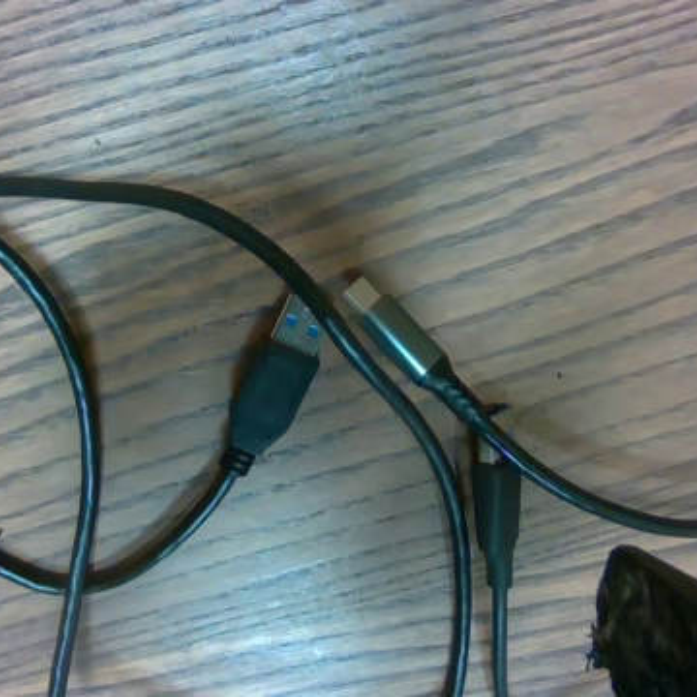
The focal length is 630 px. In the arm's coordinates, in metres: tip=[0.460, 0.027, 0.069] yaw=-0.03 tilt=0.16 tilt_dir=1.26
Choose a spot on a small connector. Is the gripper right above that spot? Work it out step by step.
Small connector: pixel (283, 370)
Going straight down, the gripper lands at: (285, 418)
Gap right in the picture ≈ 0.000 m
Gap up in the picture ≈ 0.012 m
Picture right, in the arm's axes = (cos(yaw), sin(yaw)) = (cos(-0.03), sin(-0.03)) = (1.000, -0.030)
Picture up, in the arm's axes = (-sin(yaw), cos(yaw)) = (0.030, 1.000)
Move = gap right * picture right + gap up * picture up = 0.000 * (1.000, -0.030) + 0.012 * (0.030, 1.000) = (0.000, 0.012) m
Goal = tip + move = (0.460, 0.027) + (0.000, 0.012) = (0.460, 0.039) m
Length of the move = sqrt(0.000^2 + 0.012^2) = 0.012 m
Lined up (within 0.02 m)? 0.012 < 0.02, so yes
